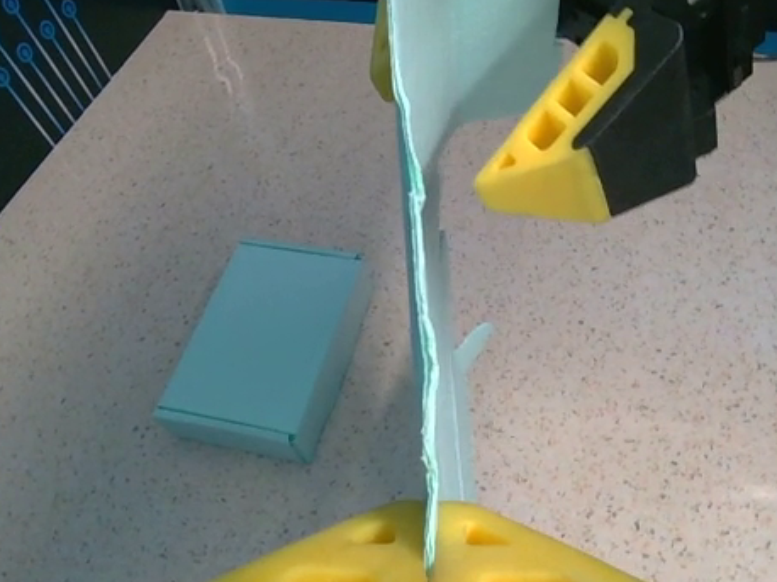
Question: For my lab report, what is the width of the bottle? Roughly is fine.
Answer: Not visible.

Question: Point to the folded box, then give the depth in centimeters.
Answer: (262,346), 46 cm

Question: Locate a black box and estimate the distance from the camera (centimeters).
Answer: No black box in this image.

